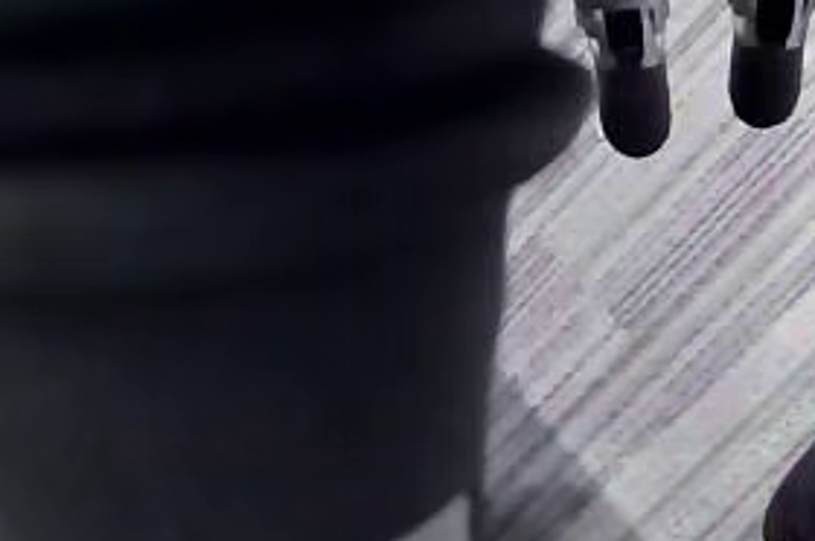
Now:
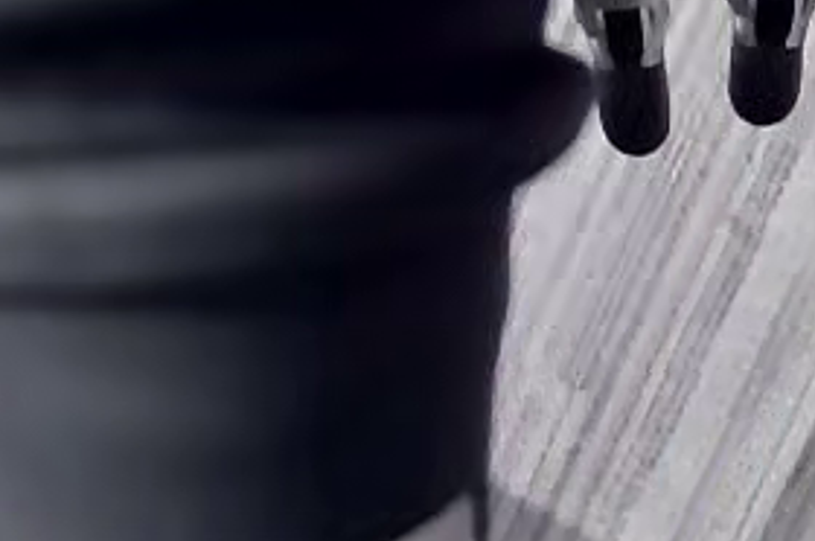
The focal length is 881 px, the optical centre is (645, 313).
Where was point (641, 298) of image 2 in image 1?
[716, 263]
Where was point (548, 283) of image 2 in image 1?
[632, 216]
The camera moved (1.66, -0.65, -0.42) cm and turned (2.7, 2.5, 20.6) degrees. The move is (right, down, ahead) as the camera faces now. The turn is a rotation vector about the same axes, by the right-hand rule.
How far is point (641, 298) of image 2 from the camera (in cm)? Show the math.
Same point in image 1: (716, 263)
Lens distortion: small
Without the rotation = (716, 263) rotated by (-2.7, -2.5, -20.6) degrees = (663, 289)
Parallax in x = 663 - 641 = 22 px
Pixels from centre = 663 - 645 = 18 px
Depth = (focal length * move right - pixels from centre * move ahead) / parallax = (881 * 1.66 - 18 * (-0.42)) / 22 = (1462.46 - (-7.56)) / 22 = 1470.02 / 22 = 66.8 cm
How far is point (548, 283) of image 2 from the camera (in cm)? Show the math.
Same point in image 1: (632, 216)
Lens distortion: small
Without the rotation = (632, 216) rotated by (-2.7, -2.5, -20.6) degrees = (569, 274)
Parallax in x = 569 - 548 = 21 px
Pixels from centre = 569 - 645 = -76 px
Depth = (focal length * move right - pixels from centre * move ahead) / parallax = (881 * 1.66 - (-76) * (-0.42)) / 21 = (1462.46 - 31.92) / 21 = 1430.54 / 21 = 68.1 cm
